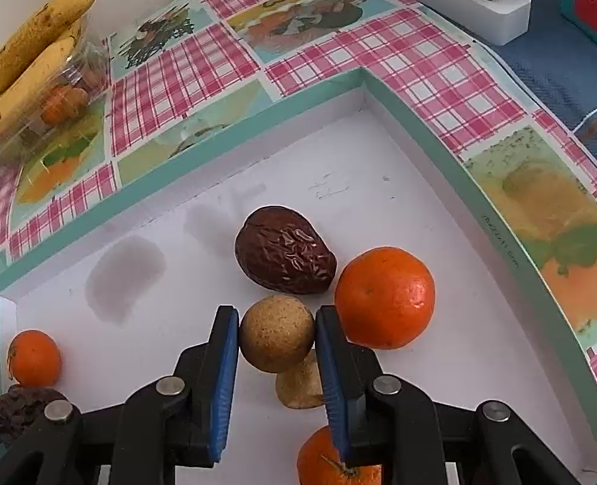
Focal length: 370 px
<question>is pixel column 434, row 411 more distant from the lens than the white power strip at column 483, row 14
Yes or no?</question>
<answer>No</answer>
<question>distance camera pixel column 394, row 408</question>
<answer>7.1 centimetres</answer>
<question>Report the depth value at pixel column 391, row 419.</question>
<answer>7.1 centimetres</answer>
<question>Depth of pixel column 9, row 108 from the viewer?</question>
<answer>23.6 centimetres</answer>
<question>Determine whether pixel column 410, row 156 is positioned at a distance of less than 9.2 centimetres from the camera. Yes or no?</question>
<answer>No</answer>
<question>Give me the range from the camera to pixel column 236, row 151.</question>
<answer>19.4 centimetres</answer>
